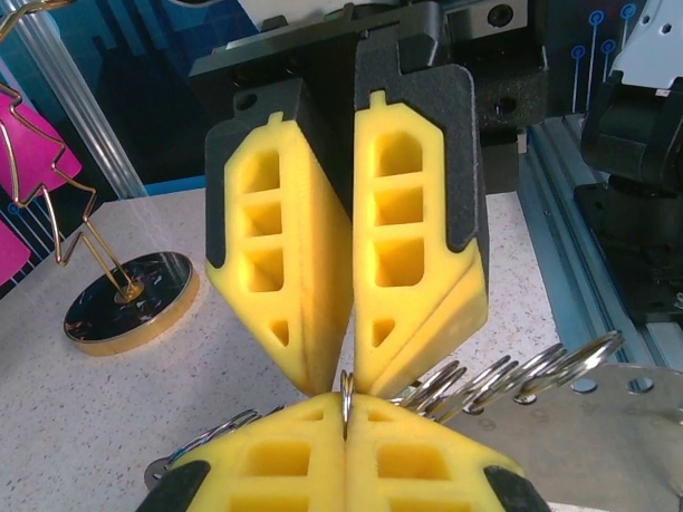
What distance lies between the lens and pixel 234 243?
10.3 centimetres

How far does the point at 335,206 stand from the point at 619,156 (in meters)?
0.304

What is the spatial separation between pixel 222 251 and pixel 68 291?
589 millimetres

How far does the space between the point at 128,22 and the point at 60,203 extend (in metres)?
0.316

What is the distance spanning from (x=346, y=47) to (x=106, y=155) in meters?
0.819

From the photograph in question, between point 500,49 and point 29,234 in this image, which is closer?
point 500,49

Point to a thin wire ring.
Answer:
(346,392)

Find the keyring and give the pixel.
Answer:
[531, 373]

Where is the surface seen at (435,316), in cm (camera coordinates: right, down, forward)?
(1.9, 1.2, 8.7)

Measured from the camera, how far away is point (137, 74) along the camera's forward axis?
2.355 ft

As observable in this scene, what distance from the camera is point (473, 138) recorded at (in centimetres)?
8.8

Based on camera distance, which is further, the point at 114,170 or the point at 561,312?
the point at 114,170

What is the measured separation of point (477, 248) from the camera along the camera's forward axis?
0.085 meters

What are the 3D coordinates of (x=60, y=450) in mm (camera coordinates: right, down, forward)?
(-244, 169, 372)

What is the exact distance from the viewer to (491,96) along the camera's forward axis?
120 mm

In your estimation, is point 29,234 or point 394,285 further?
point 29,234

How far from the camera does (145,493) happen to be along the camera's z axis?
1.053ft

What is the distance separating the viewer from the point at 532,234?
450 millimetres

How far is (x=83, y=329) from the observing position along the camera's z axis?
0.469 metres
